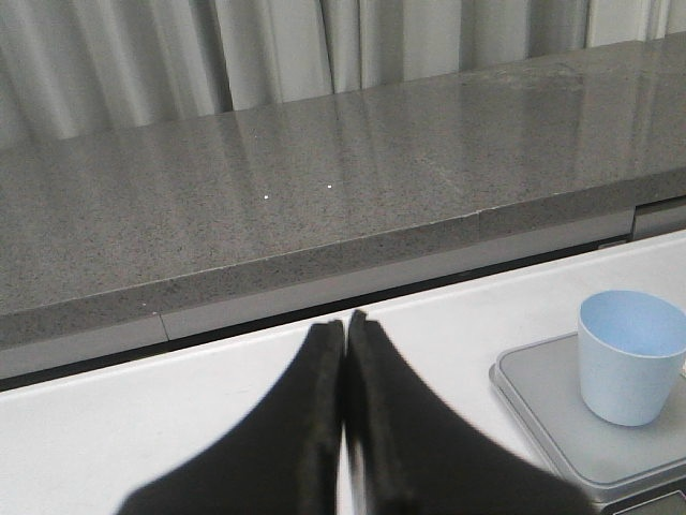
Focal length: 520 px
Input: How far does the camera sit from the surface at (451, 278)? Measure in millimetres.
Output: I'd estimate 648 millimetres.
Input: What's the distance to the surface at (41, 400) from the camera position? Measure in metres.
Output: Approximately 0.550 metres.
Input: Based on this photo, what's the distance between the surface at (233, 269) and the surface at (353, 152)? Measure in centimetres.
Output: approx 32.7 centimetres
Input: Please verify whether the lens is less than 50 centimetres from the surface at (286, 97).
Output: Nope.
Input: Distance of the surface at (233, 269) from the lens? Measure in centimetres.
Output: About 56.2 centimetres from the camera.
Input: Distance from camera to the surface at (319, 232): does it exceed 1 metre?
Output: Nope.
